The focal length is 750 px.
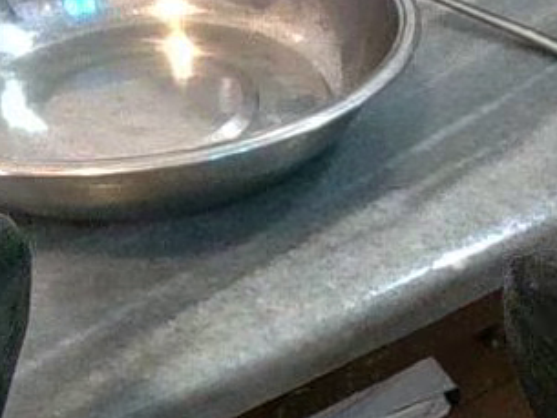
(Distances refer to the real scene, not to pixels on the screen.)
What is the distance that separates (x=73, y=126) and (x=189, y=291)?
79mm

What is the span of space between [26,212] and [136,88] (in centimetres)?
6.5

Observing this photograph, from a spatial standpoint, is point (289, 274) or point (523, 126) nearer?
point (289, 274)

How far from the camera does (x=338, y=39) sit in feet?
0.757

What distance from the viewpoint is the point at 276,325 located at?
15.5 cm

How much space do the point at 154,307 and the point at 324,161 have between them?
67mm

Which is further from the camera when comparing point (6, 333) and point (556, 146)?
point (556, 146)

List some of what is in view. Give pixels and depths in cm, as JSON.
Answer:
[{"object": "steel dish", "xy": [132, 55], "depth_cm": 23.8}]

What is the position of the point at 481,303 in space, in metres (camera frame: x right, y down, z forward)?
(0.048, 0.023, 0.182)

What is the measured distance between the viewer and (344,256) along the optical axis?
0.171 meters

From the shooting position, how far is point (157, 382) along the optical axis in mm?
144

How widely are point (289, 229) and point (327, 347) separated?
3.3 centimetres

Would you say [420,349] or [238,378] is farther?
[420,349]

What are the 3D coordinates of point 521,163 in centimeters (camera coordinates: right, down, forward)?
(6.3, -1.2, 19.7)

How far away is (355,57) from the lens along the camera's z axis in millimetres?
221

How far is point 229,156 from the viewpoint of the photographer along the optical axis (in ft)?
0.512

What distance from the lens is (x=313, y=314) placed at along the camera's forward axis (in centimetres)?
15.8

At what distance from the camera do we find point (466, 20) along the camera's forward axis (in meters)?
0.262
